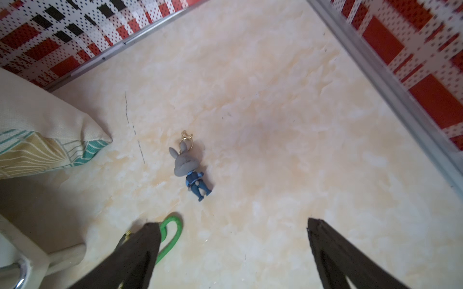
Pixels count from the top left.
- How far is the fingertip position from the small toy keychain? (in inches)
- About 5.4 inches
